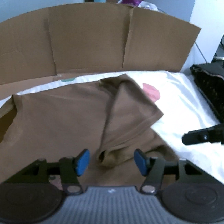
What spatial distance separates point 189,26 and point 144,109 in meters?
0.32

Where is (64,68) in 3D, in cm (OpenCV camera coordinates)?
(-15.1, -14.1, 36.8)

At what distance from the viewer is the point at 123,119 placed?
236 millimetres

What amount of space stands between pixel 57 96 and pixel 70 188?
23.7 cm

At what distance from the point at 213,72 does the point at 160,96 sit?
0.21 metres

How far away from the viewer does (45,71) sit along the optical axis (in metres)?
0.36

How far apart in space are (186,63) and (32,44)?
0.54 m

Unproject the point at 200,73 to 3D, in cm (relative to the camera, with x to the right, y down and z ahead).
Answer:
(30.4, -14.0, 34.9)

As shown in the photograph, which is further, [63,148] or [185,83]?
[185,83]

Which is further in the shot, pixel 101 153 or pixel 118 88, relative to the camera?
pixel 118 88

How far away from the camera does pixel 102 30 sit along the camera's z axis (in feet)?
0.99

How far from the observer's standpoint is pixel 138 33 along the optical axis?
1.044 feet

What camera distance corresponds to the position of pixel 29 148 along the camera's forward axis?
0.17 m

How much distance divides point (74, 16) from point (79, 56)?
0.427 ft

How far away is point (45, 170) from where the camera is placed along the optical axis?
7.1cm

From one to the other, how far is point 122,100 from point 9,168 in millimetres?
249

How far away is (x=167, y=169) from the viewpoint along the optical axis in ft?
0.25

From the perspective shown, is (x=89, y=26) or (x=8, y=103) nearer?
(x=8, y=103)

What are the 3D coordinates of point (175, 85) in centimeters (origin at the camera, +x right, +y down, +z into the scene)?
(19.3, -8.2, 34.6)

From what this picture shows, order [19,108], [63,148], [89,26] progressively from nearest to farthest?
[63,148]
[19,108]
[89,26]

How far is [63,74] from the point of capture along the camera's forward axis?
366 millimetres

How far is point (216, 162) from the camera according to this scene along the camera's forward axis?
0.596 feet

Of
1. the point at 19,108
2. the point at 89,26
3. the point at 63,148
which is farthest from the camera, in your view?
the point at 89,26
